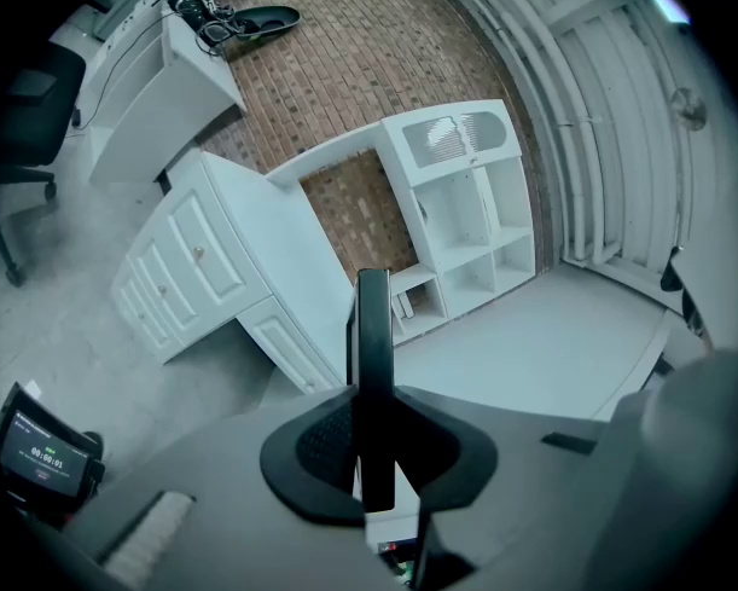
Point to a desk, then give the depth in centimetres. -> column 283, row 248, 56 cm
Tell me how far into the scene pixel column 294, row 349 sits, measured from the camera. Round it. -> 52 cm
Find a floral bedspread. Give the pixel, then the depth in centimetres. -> no floral bedspread visible
